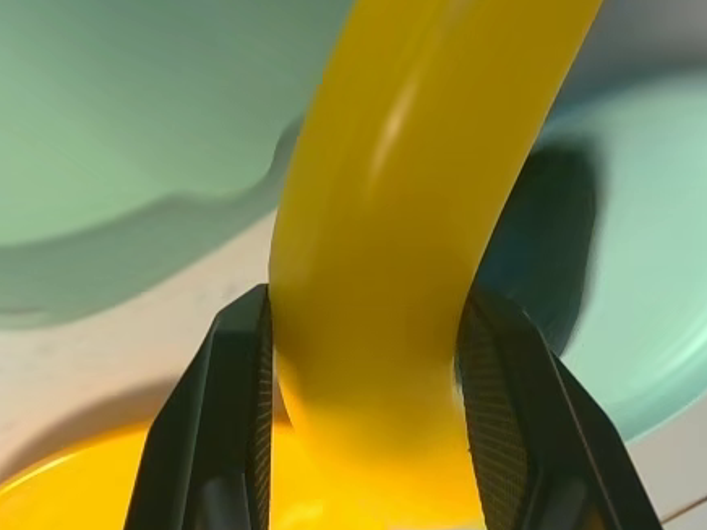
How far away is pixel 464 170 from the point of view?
0.330 feet

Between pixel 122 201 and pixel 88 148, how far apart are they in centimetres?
2.0

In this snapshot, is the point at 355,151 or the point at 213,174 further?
the point at 213,174

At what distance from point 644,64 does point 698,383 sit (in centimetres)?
17.2

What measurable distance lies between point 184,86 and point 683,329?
0.253 m

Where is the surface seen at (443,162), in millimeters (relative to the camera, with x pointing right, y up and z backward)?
(14, 16, -99)

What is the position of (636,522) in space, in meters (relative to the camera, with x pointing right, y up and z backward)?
(0.033, -0.030, -0.076)

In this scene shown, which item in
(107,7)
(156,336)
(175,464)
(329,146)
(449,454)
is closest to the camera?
(175,464)

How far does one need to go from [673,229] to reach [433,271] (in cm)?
20.3

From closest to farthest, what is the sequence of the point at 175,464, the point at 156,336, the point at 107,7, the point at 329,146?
the point at 175,464, the point at 329,146, the point at 107,7, the point at 156,336

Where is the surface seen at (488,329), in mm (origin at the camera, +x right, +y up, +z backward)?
(22, -11, -105)

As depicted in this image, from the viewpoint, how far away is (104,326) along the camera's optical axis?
228 millimetres

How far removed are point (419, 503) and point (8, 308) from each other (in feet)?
0.520

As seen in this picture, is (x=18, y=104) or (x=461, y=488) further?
(x=18, y=104)

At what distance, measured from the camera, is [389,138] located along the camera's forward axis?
0.315 feet

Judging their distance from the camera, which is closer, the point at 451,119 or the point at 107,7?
the point at 451,119

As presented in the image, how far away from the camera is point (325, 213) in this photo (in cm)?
10.3

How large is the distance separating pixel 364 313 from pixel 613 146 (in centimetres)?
16.7

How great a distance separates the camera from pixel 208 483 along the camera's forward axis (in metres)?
0.076

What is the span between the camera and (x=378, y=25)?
0.095 m

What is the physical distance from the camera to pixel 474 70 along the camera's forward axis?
9.4 cm

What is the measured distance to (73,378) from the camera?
23.8 centimetres

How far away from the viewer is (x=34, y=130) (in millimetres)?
182
